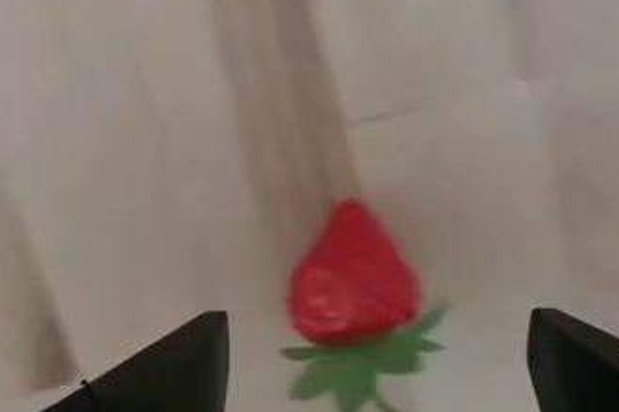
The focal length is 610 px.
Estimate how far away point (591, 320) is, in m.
0.155
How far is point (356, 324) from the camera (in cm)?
13.4
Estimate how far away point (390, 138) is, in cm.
15.0
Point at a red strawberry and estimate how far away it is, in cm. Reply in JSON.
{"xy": [356, 285], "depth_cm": 13.4}
